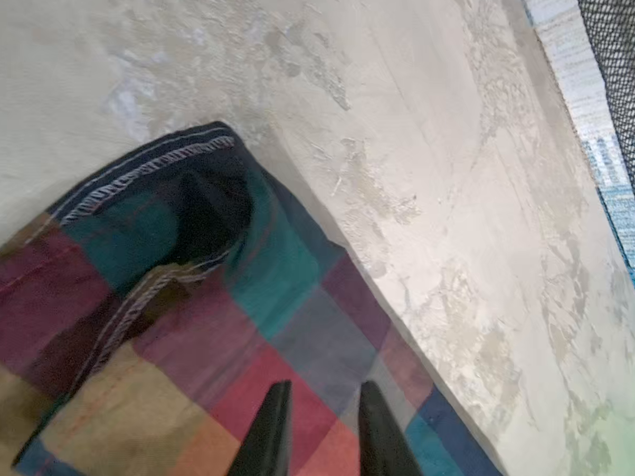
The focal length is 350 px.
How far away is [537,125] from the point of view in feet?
1.046

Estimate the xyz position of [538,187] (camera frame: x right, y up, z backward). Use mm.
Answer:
(204, 45, -320)

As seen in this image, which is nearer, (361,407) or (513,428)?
(361,407)

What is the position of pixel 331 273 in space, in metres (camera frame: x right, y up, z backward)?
(0.007, -0.016, -0.189)

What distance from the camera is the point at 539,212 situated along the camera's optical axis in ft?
1.056

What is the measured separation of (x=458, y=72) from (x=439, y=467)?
25.1cm

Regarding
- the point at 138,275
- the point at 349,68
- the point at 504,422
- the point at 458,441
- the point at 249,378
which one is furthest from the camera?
the point at 504,422

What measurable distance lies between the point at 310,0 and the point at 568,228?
0.325 m

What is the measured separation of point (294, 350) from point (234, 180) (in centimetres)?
8.1

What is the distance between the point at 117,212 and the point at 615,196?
0.510 meters

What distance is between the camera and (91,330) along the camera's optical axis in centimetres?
13.5

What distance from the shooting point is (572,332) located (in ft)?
1.175

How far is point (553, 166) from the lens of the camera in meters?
0.336

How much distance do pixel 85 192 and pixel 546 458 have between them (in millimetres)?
405

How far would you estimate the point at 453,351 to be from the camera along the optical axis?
0.261 m

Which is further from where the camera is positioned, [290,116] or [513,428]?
[513,428]

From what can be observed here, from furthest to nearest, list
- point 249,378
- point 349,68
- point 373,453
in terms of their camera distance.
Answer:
point 349,68 → point 249,378 → point 373,453

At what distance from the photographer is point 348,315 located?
193 millimetres

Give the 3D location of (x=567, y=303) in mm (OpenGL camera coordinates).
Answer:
(247, -59, -353)

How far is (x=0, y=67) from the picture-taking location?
0.124m

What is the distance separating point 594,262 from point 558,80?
18.8 centimetres

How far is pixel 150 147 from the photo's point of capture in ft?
0.489

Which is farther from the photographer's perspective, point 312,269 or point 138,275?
point 312,269
